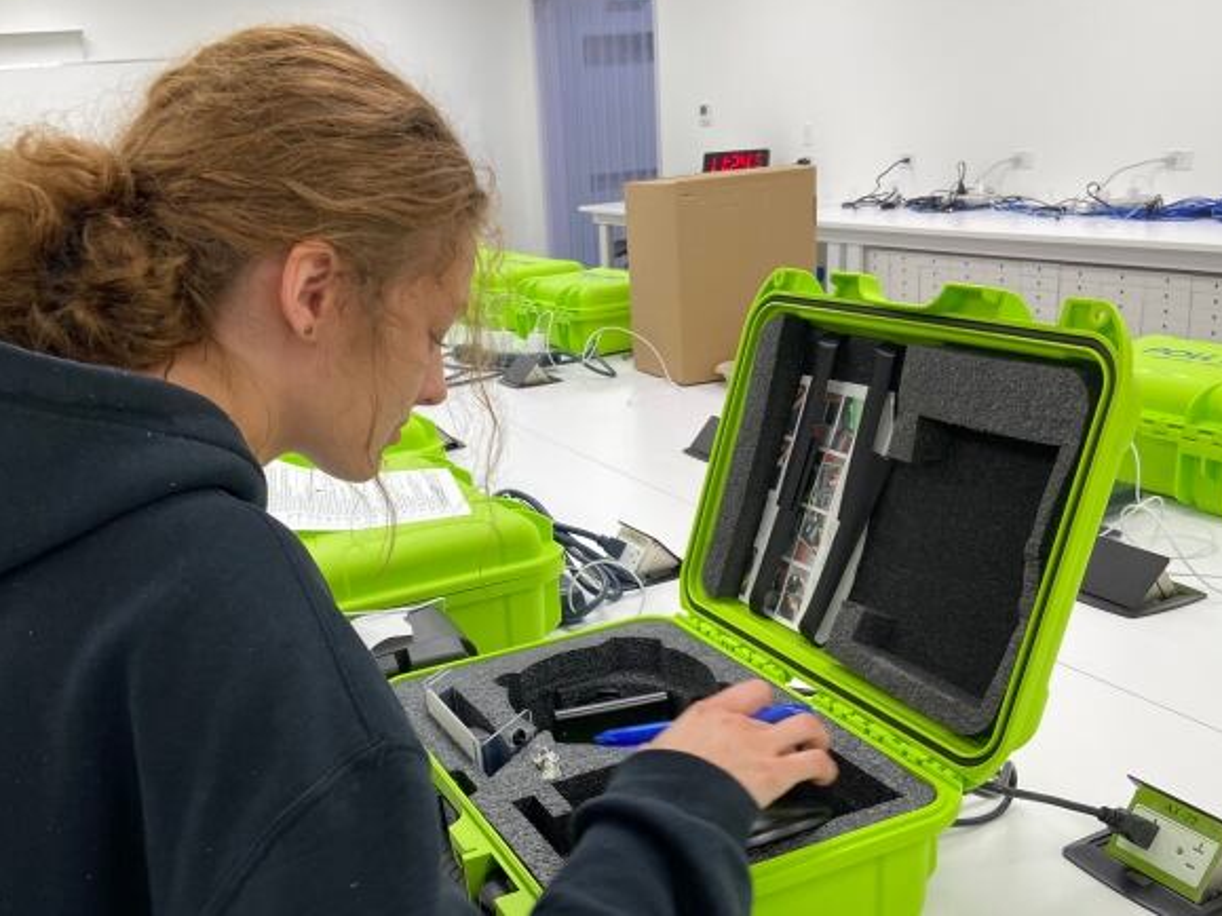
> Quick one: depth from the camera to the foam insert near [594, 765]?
0.998 m
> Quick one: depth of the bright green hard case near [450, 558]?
1.296 m
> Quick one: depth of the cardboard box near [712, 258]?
2.263 m
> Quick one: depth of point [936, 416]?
1.043 m
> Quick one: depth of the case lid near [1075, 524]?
0.915 m
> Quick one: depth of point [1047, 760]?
1.084 m
